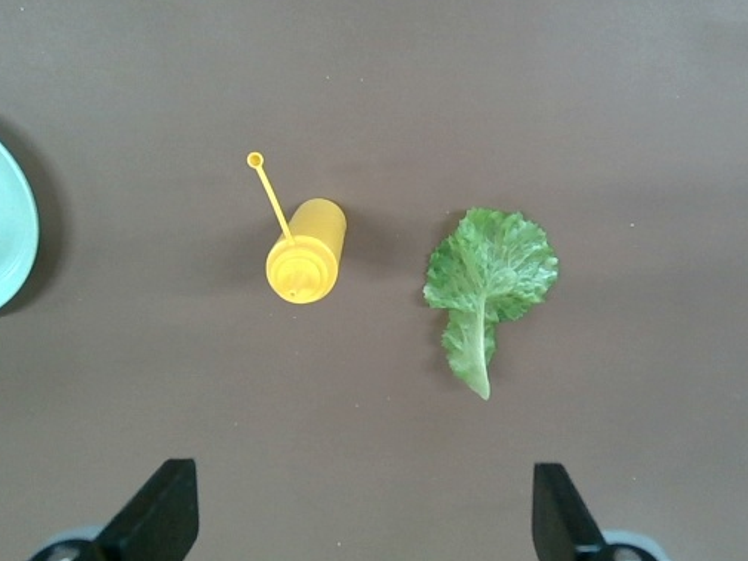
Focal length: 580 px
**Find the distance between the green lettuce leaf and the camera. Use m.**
Maybe 0.513 meters.

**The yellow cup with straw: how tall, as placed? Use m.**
I'd say 0.153 meters.

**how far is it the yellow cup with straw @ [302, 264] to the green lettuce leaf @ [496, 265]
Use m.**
Roughly 0.208 meters in a straight line.

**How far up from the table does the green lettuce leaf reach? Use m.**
I'd say 0.037 meters.

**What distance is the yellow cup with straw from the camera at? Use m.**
Maybe 0.365 meters.

